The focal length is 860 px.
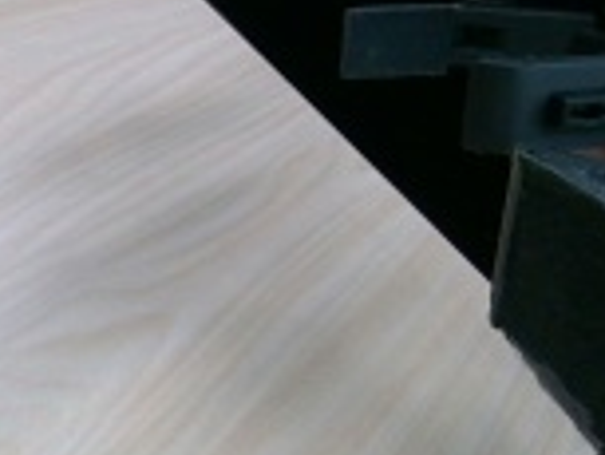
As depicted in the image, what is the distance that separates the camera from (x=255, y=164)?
46.5cm

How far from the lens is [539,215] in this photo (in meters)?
0.098

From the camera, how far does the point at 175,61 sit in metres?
0.482

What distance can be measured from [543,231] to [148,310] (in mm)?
275

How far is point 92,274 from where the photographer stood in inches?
13.73

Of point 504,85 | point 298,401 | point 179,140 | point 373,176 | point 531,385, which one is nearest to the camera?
point 504,85

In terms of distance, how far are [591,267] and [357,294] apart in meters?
0.355

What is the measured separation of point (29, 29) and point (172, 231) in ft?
0.440

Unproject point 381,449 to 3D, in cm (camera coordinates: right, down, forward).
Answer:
(3.1, 9.3, 38.9)

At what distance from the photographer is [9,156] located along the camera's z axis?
0.360 m

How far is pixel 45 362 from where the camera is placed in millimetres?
310

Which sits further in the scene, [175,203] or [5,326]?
[175,203]

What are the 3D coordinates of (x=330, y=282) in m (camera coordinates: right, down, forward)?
(0.011, 0.026, 0.439)

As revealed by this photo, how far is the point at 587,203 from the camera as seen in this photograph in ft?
0.299

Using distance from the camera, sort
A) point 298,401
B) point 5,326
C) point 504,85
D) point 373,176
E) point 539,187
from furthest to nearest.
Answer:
point 373,176 > point 298,401 > point 5,326 > point 504,85 > point 539,187

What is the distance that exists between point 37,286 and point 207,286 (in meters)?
0.083

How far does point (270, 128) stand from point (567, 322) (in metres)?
0.406

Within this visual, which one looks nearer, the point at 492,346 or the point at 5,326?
the point at 5,326

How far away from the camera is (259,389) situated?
1.203 feet

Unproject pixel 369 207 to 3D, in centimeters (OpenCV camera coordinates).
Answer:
(3.5, -1.2, 50.2)

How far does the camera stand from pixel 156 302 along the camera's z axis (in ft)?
1.185

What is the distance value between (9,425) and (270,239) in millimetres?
179
